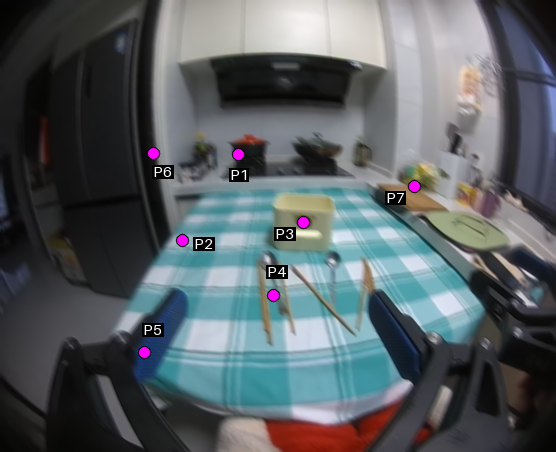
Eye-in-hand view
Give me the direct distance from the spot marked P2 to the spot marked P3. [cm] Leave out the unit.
38.9

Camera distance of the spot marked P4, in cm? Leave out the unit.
44.1

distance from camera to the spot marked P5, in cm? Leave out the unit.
6.1

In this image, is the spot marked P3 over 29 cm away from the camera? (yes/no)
yes

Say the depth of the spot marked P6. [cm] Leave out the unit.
85.9

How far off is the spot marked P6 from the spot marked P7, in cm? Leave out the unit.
136.1

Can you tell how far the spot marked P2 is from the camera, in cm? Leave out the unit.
64.6

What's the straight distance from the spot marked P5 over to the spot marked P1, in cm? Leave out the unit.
127.4

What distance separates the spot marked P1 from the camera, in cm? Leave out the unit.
121.8

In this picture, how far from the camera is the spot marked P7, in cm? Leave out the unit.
99.6

